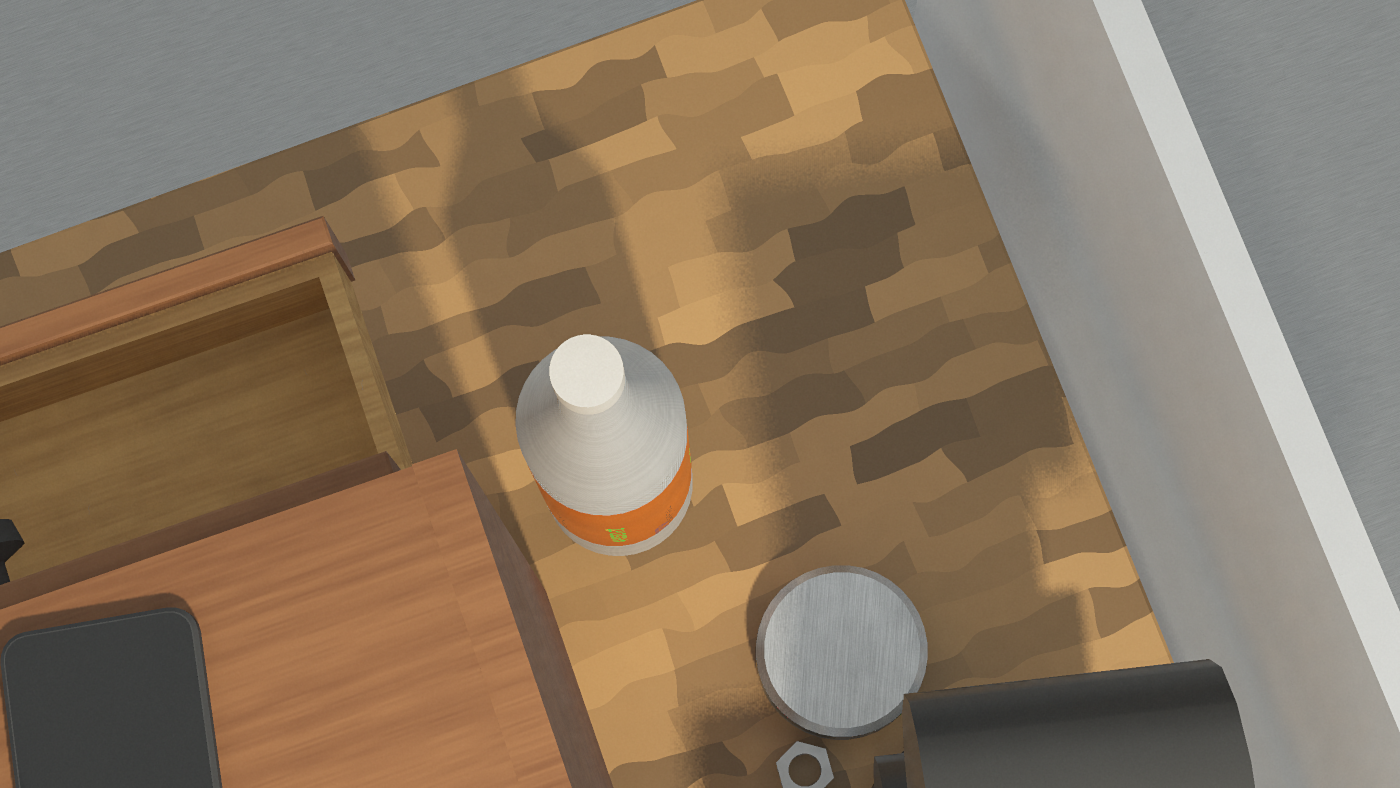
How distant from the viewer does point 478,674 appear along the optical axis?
0.936 m

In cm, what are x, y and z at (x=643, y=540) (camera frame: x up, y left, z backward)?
(-7.3, 2.8, -135.5)

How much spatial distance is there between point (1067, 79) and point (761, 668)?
324 millimetres

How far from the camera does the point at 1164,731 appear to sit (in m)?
0.965

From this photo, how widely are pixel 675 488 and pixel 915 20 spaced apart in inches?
19.22

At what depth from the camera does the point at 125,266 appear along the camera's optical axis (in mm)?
1426

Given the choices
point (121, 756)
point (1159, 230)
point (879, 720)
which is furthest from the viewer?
point (879, 720)

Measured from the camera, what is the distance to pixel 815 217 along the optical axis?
4.675 ft

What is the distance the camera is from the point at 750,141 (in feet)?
4.701

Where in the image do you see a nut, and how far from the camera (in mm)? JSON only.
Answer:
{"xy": [811, 752], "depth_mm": 1361}

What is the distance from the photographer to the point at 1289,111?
2.068 m

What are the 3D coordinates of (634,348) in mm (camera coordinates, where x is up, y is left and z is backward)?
(20, 29, -1215)

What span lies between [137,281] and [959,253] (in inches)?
19.65

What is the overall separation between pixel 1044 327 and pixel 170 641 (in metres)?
0.791

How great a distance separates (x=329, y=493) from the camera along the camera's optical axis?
0.967 m

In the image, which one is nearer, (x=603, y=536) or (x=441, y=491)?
(x=441, y=491)

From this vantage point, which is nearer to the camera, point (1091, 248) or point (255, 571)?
point (255, 571)

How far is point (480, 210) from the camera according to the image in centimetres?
142.8
